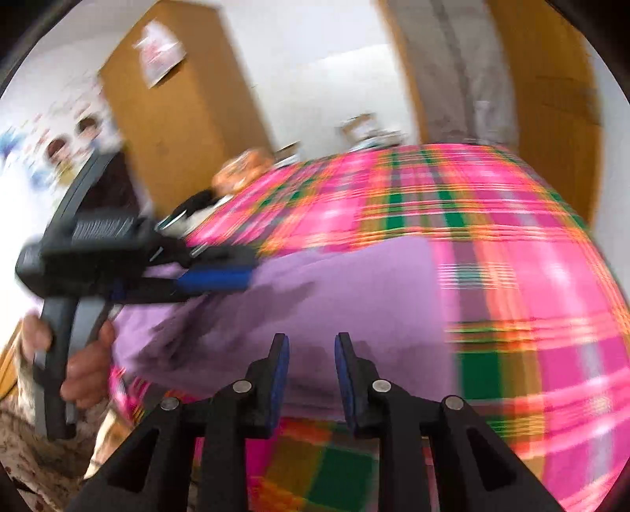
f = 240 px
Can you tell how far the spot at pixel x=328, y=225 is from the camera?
about 315 millimeters
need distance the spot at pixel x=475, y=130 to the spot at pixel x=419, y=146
about 1322 millimeters
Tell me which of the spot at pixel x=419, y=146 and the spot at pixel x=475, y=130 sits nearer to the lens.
the spot at pixel x=419, y=146
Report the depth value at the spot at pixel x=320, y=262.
about 210 millimeters
